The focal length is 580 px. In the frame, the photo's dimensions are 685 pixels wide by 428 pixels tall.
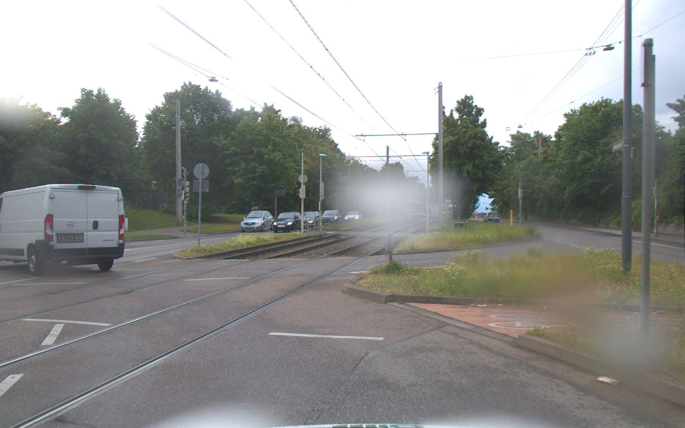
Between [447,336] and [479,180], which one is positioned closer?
[447,336]

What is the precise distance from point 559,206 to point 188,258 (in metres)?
57.4

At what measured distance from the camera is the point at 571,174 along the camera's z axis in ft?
180

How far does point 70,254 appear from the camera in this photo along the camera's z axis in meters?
14.1

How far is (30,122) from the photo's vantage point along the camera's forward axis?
3761 centimetres

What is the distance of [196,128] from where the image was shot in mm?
54453

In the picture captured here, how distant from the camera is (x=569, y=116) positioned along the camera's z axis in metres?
61.8

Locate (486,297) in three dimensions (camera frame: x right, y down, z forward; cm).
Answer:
(223, 135, 930)

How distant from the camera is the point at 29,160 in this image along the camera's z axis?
119 feet

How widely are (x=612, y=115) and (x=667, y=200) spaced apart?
16.4 m

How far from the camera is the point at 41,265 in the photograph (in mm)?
13704

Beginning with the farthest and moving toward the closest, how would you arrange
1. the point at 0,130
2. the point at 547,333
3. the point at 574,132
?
the point at 574,132 > the point at 0,130 > the point at 547,333

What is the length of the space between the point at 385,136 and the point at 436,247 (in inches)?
952

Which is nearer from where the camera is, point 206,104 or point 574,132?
point 206,104

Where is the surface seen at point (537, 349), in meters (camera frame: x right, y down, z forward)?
(2.08, 1.45, 6.30)

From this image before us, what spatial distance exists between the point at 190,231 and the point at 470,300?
117 feet

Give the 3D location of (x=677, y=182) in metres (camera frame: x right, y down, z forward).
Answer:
(20.26, -1.62, 35.41)

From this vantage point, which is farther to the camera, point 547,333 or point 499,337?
point 499,337

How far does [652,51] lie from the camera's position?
18.3 feet

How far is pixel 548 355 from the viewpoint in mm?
6050

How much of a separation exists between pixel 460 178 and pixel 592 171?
11.4 m

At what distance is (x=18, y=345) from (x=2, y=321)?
196cm

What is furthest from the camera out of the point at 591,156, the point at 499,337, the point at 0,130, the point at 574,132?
the point at 574,132
